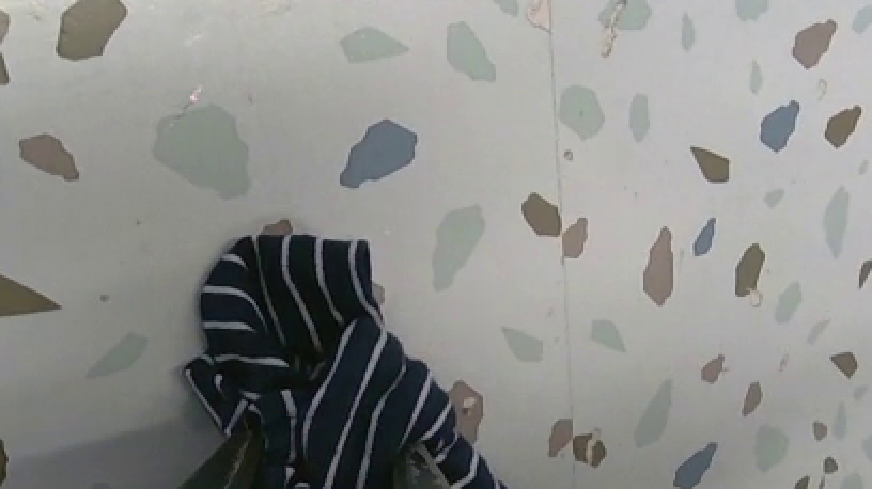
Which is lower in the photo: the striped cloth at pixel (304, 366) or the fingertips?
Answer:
the fingertips
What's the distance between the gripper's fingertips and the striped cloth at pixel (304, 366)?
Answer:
0.017 metres
